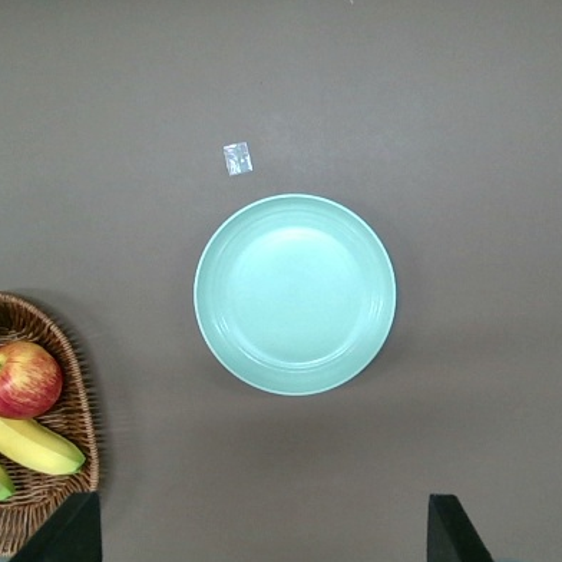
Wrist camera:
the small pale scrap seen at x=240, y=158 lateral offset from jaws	Left 2.0 in.
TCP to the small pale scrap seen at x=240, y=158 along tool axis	16.0 in.
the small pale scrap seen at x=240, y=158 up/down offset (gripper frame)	Up 6.5 in.
